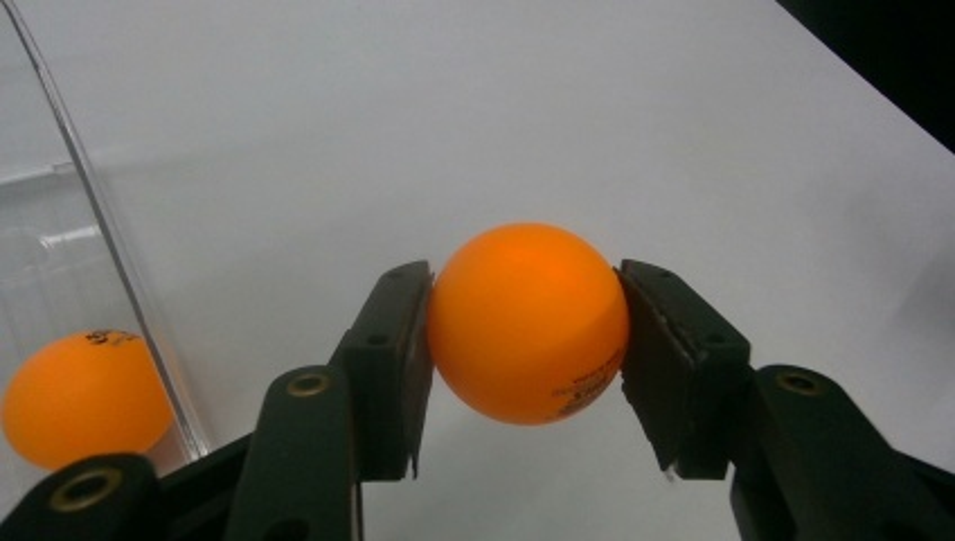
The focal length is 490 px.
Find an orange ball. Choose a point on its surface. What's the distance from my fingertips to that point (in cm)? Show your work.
Where the fingertips would meet: at (519, 302), depth ≈ 11.4 cm
Orange ball: at (528, 321), depth ≈ 7.5 cm
Ahead = object depth − fingertip depth = 7.5 − 11.4 = -3.9 cm
Right of the fingertips ≈ -0.2 cm
Down from the fingertips ≈ 0.0 cm
Distance = √(ahead² + right² + down²) = √((-3.9)² + (-0.2)² + 0.0²) = 3.9 cm
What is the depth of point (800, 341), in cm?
26.7
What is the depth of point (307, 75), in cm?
25.8
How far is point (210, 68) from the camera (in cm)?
24.2
